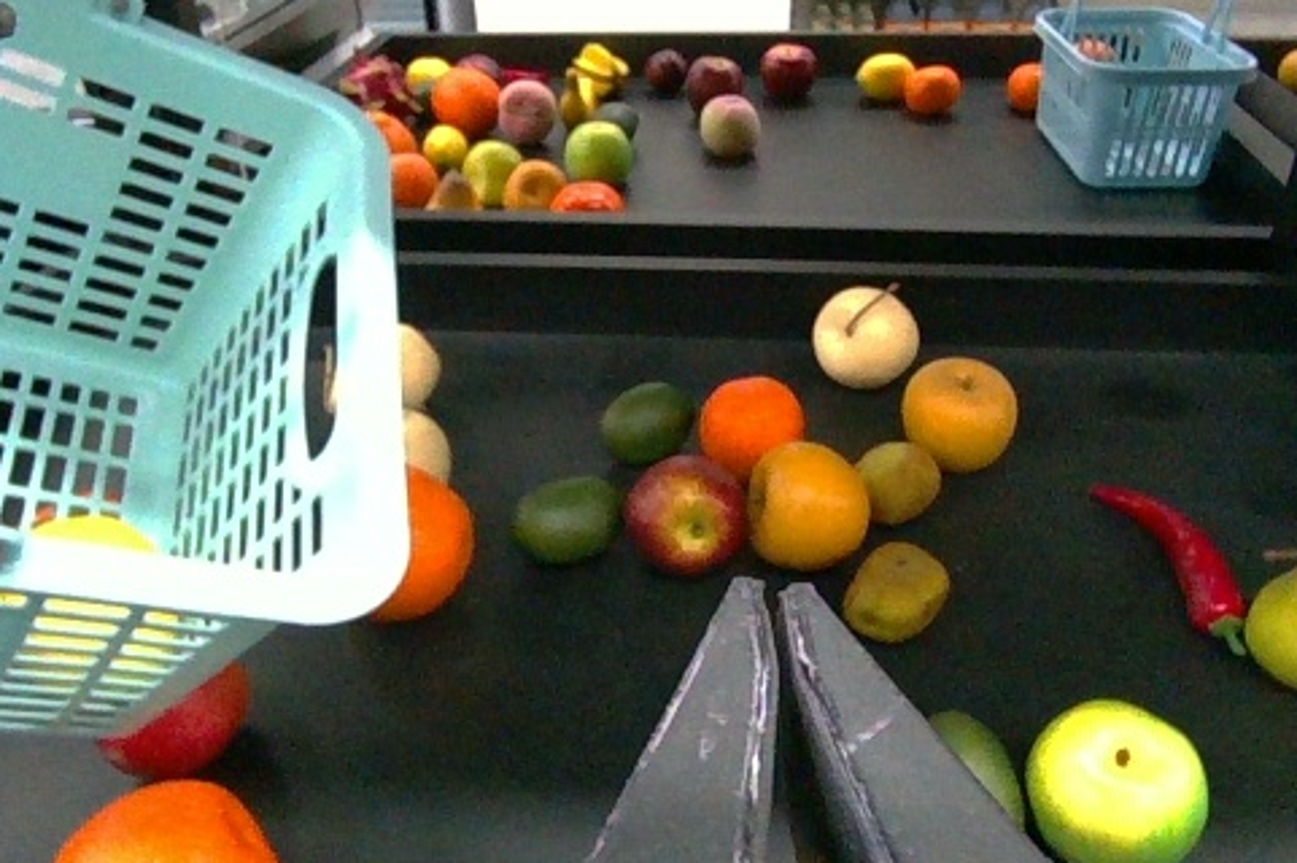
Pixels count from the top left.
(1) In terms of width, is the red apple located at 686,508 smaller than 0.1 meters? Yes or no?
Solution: Yes
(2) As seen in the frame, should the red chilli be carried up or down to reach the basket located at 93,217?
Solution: Up
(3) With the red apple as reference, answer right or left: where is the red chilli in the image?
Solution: Right
